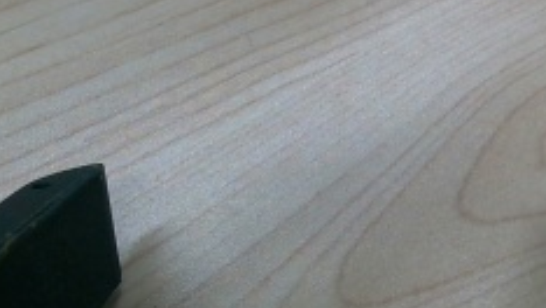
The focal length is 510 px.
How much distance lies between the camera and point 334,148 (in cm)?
8.4

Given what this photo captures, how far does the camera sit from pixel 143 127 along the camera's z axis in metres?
0.088

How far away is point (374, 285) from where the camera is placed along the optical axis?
7.3 cm

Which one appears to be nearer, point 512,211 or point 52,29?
point 512,211

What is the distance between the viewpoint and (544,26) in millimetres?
93

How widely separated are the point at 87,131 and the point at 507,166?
0.230ft

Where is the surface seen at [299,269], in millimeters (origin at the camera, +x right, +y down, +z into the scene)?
(4, 17, 75)

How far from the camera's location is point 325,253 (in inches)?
2.98

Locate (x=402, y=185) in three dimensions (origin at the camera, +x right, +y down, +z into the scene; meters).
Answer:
(0.021, 0.005, 0.080)

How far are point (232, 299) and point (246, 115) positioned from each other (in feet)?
0.102

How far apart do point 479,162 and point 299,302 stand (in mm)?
37

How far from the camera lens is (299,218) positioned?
7.9 centimetres

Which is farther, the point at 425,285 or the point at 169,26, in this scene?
the point at 169,26

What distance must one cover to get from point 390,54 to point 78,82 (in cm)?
5.6

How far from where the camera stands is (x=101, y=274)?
0.063 m

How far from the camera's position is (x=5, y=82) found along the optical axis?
0.307 ft

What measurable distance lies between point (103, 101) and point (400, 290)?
0.192 ft

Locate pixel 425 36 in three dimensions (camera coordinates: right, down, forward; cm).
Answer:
(2.9, -2.2, 9.3)

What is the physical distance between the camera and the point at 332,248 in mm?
76

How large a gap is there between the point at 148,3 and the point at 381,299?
2.74 inches
